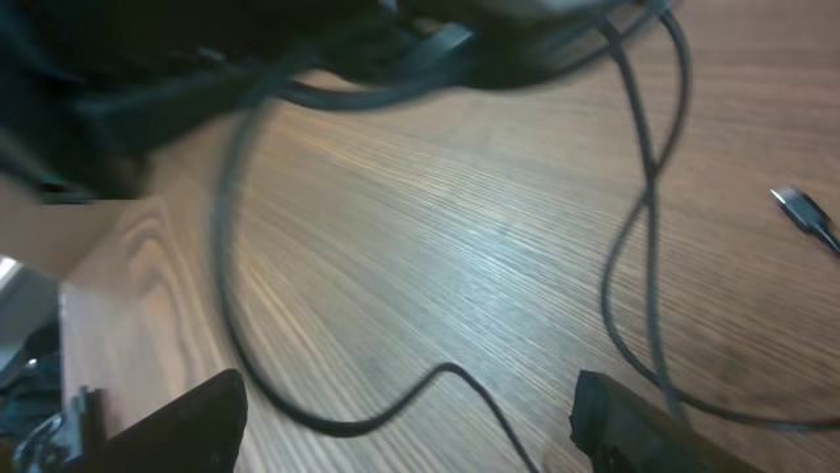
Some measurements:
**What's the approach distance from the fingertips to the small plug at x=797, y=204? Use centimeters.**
Approx. 11.0 cm.

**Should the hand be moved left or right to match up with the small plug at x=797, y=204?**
Right, as far as I can tell.

